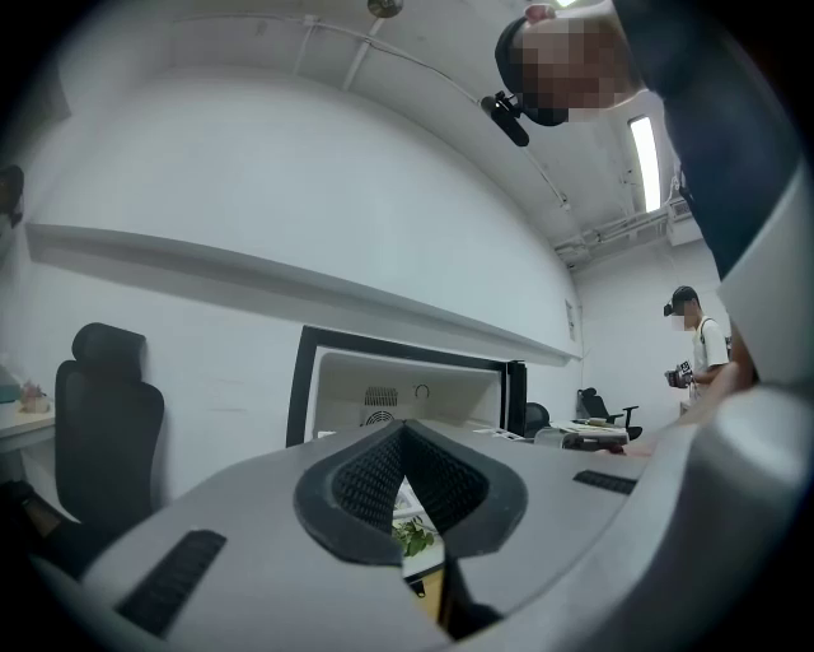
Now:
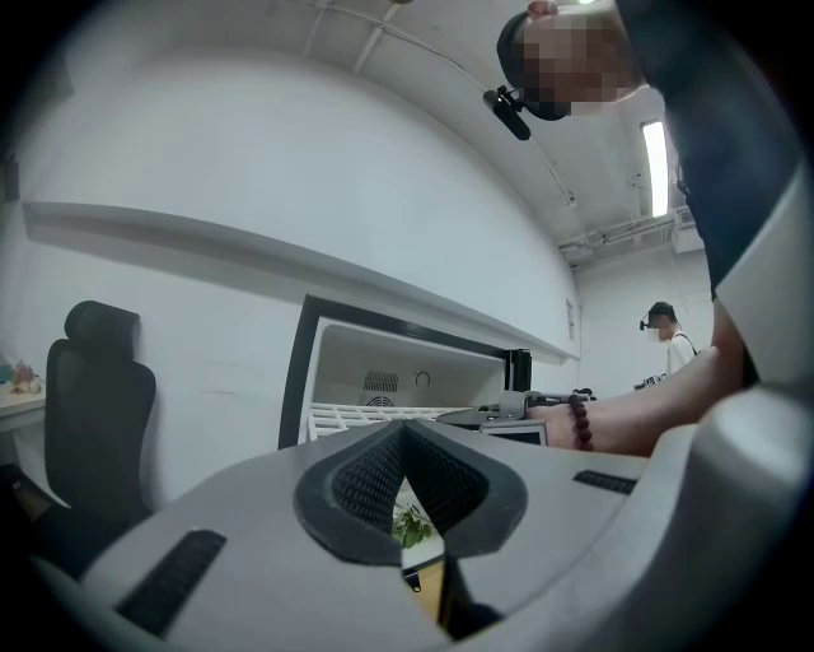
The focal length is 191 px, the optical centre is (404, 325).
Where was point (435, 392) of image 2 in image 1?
[434, 405]
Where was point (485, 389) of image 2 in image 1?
[483, 400]
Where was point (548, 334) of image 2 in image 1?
[548, 336]
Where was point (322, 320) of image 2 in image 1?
[320, 348]
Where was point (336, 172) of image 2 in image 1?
[330, 190]
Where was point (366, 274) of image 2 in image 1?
[364, 290]
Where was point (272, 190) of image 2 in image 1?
[268, 211]
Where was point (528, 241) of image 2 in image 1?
[523, 245]
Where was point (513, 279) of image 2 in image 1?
[509, 285]
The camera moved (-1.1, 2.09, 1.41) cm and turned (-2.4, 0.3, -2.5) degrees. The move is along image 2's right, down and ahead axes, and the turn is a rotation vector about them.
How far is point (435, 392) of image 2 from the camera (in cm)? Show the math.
In image 1: (434, 405)
Lens distortion: small
With the camera's turn undone = (434, 405) rotated by (2.4, -0.3, 2.5) degrees = (429, 397)
Parallax in x = 429 - 435 = -6 px, too small to triangulate
Depth by eye ≈ 52.8 cm
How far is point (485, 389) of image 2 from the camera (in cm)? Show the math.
In image 1: (483, 400)
Lens distortion: small
With the camera's turn undone = (483, 400) rotated by (2.4, -0.3, 2.5) degrees = (477, 394)
Parallax in x = 477 - 485 = -8 px, too small to triangulate
Depth by eye ≈ 40.5 cm
